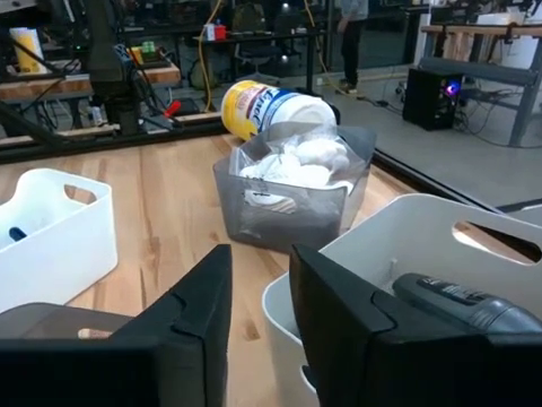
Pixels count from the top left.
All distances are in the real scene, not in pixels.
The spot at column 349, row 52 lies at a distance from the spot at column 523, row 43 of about 1.88 m.
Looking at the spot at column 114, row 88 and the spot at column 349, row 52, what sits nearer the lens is the spot at column 114, row 88.
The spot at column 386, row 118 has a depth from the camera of 4.06 m.
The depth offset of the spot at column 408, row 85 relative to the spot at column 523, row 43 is 0.60 m.
